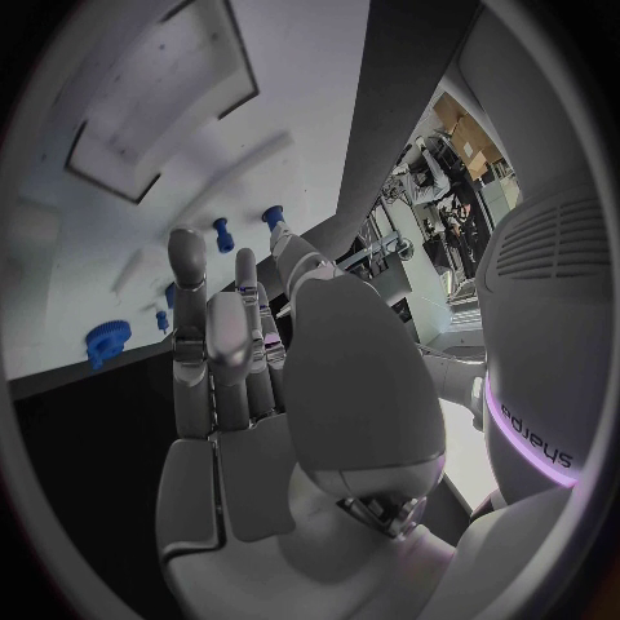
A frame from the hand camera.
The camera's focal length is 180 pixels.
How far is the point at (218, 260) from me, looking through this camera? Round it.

7 in

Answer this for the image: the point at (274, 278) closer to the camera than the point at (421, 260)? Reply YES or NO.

YES

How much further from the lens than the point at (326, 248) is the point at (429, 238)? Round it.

81 in

